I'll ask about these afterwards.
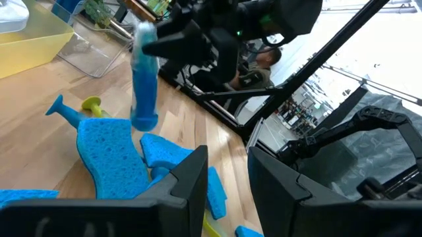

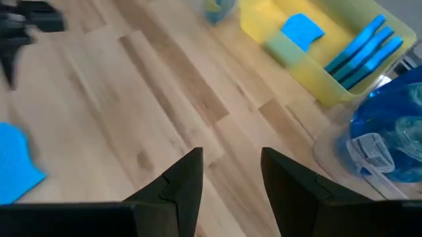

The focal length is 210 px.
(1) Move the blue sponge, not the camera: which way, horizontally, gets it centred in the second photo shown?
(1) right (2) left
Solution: 2
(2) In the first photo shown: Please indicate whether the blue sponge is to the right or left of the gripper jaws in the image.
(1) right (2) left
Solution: 2
